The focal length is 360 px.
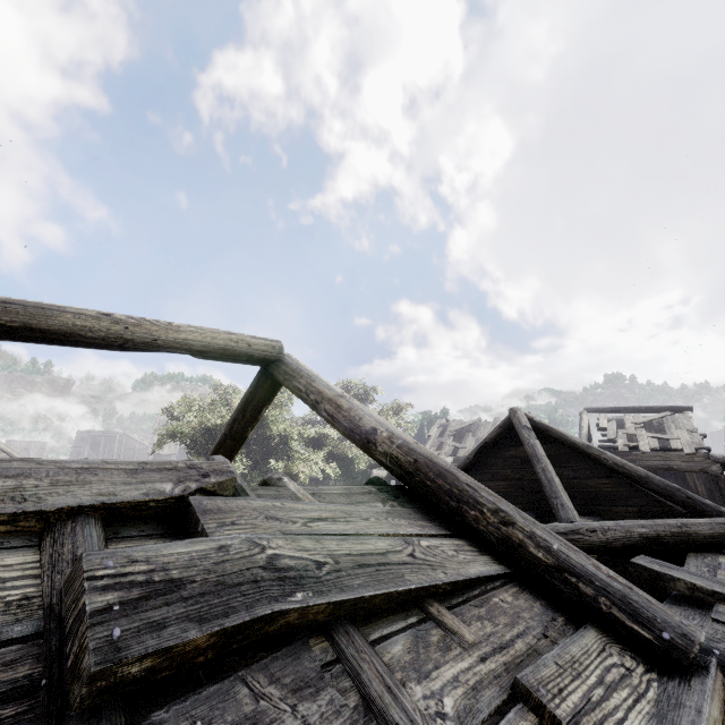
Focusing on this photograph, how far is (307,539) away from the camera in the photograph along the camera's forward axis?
5.98 feet

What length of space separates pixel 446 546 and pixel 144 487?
1956 mm

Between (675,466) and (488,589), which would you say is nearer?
(488,589)

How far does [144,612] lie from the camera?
109cm

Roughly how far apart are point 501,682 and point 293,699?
0.98 metres

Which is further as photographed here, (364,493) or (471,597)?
(364,493)

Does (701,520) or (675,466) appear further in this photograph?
(675,466)

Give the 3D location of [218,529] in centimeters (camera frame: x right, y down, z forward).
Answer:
(-68, 79, 171)

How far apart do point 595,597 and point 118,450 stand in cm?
7977

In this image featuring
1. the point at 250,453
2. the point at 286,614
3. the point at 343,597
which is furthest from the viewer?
the point at 250,453

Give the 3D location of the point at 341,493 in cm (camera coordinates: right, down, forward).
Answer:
(-18, 109, 303)

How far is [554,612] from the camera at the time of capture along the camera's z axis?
2.33m

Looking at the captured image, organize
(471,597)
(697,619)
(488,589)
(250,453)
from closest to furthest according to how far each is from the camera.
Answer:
1. (471,597)
2. (488,589)
3. (697,619)
4. (250,453)

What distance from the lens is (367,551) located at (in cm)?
196

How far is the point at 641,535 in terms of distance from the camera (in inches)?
201

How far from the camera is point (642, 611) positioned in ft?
7.18

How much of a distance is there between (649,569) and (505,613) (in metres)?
2.21

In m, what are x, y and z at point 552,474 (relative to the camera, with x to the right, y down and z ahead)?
(4.73, 2.78, 9.03)

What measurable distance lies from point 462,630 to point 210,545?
1303 mm

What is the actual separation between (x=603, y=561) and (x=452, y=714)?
11.3 metres

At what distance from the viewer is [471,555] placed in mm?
2559

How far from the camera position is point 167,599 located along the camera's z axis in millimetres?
1157

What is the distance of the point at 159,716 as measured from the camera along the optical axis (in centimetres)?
96
